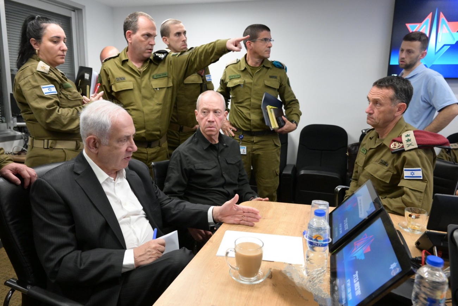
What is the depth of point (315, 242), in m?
1.157
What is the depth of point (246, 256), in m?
1.056
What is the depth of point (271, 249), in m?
1.287
